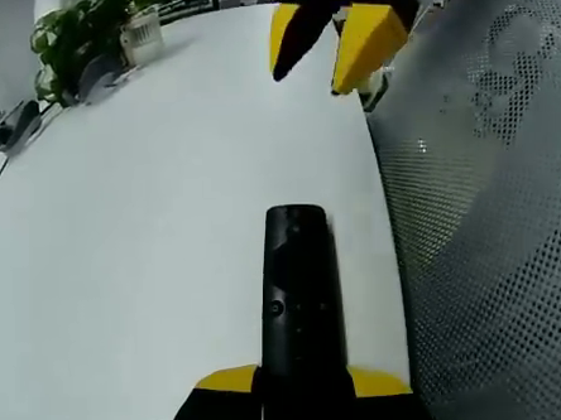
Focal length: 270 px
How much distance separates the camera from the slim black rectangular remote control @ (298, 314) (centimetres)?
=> approx. 11.8 cm
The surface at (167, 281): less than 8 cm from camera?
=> no
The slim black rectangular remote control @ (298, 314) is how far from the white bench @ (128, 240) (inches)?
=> approx. 5.7 in
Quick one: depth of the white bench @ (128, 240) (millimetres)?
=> approx. 182 mm
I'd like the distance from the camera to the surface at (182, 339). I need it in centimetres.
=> approx. 13.2 cm
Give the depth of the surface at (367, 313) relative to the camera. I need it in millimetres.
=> approx. 133 mm
